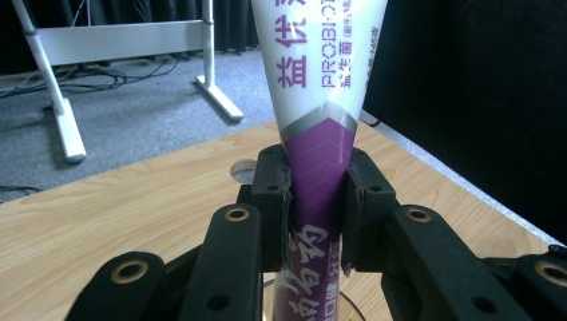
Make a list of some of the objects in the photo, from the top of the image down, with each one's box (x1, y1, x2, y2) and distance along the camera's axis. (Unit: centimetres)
- white metal desk frame: [12, 0, 243, 163], 118.1 cm
- black cable: [0, 186, 43, 195], 101.8 cm

